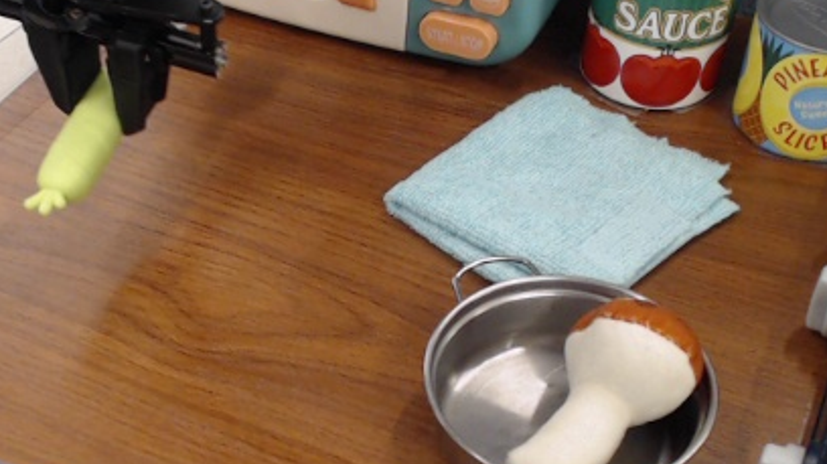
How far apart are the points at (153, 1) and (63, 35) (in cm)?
4.4
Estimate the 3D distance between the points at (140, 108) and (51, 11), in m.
0.049
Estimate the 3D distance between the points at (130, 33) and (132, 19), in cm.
0.5
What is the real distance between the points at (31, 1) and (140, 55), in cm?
5.0
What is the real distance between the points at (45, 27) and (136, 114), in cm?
4.8
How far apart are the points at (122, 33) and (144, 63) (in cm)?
1.6
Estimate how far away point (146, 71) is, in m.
0.471
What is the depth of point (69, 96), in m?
0.502
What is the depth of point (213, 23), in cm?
45.2
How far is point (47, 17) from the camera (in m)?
0.471
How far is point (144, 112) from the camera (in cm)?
49.1
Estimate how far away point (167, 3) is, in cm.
45.5
